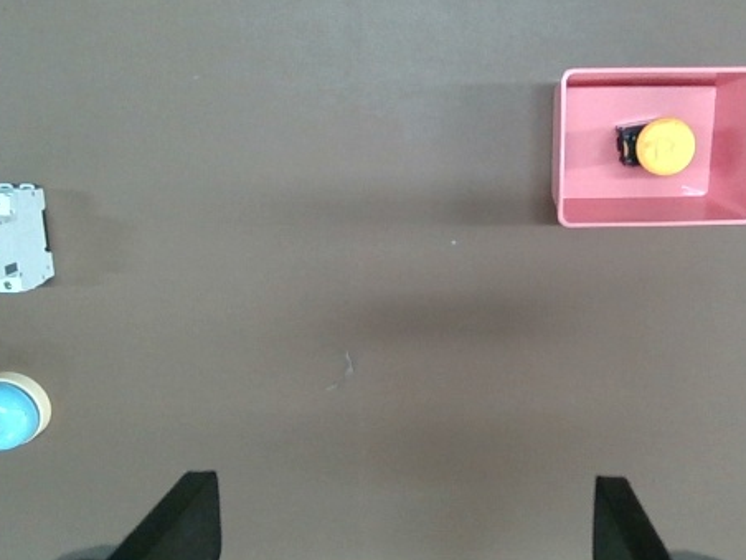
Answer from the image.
In this image, the depth of the yellow button is roughly 0.428 metres.
In this image, the depth of the pink bin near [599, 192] is roughly 0.519 metres.
The arm's lateral step to align the jaws with the pink bin is 0.132 metres right.
Compared with the jaws, the yellow button is off to the right.
